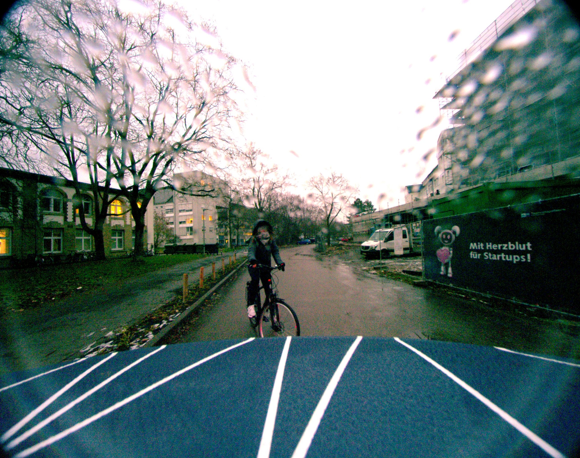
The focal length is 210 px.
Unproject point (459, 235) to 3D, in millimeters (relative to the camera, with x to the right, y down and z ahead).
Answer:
(4147, 162, 5121)

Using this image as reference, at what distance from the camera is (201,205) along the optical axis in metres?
54.4

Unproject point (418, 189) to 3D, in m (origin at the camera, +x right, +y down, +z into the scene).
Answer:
(46.78, -14.41, 76.31)

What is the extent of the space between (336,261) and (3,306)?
48.5 ft

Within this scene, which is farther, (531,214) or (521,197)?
(521,197)

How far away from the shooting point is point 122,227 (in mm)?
23661

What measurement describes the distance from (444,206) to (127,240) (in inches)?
1159

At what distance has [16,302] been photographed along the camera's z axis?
571 centimetres

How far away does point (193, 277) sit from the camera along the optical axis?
890 cm

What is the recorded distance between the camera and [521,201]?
5277mm

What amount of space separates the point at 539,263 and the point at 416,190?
85.2 meters

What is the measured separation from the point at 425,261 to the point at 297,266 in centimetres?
761

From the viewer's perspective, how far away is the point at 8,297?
635 centimetres

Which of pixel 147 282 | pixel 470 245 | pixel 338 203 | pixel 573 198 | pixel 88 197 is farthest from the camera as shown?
pixel 338 203

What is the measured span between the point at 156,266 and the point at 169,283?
19.3 feet

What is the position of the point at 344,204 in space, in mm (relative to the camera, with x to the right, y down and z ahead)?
(7500, -3448, 29069)

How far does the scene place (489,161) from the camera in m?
21.6

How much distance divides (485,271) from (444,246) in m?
1.21

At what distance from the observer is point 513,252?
154 inches

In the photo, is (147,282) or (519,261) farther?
(147,282)

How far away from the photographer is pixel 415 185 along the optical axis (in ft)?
254

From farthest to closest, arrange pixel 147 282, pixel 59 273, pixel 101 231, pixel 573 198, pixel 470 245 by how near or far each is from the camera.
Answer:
pixel 101 231, pixel 59 273, pixel 147 282, pixel 573 198, pixel 470 245
